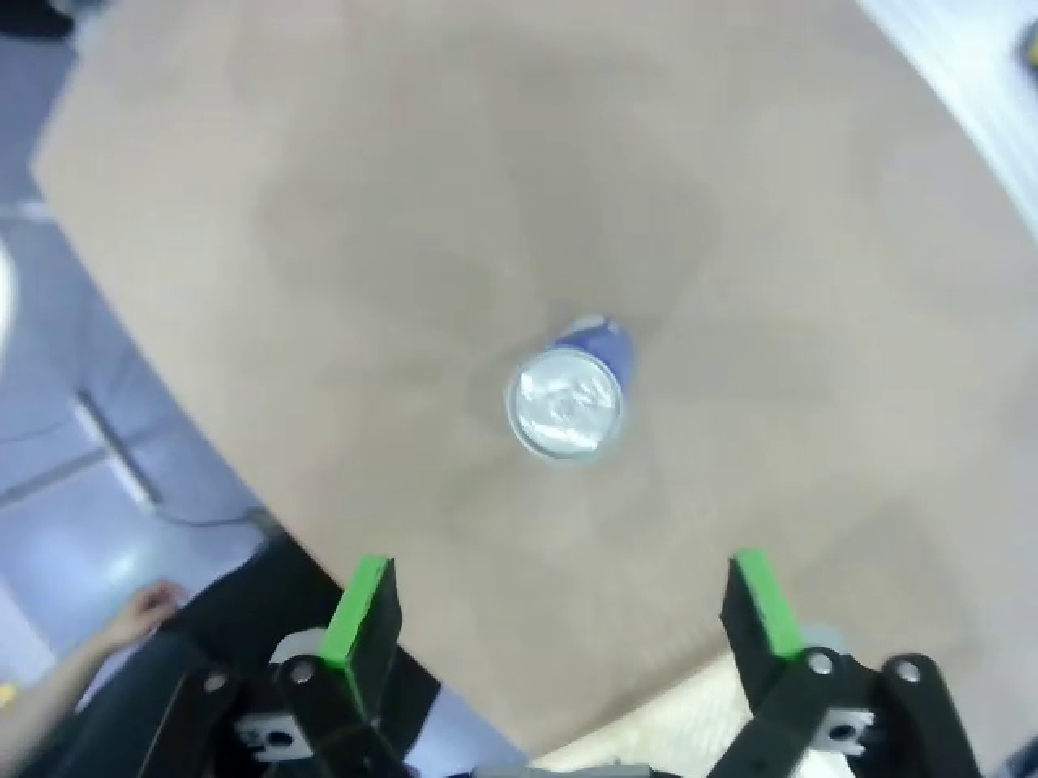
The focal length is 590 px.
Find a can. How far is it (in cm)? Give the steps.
Position in the image: (563, 397)
Edge pixels: (540, 352), (619, 431)
Size in pixels = sqrt((619 - 540)**2 + (431 - 352)**2) = 112 px
Physical size ~ 4.9 cm
Distance = focal length * physical size / size in pixels = 590 * 4.9 / 112 = 25.8 cm
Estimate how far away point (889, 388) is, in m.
0.34
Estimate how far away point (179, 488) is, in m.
1.64
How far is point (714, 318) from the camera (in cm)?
35.5
